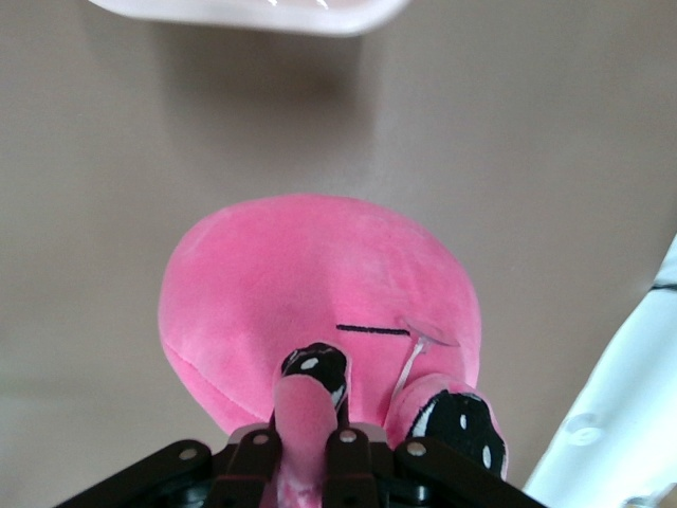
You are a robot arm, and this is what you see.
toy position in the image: (317, 285)
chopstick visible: No.
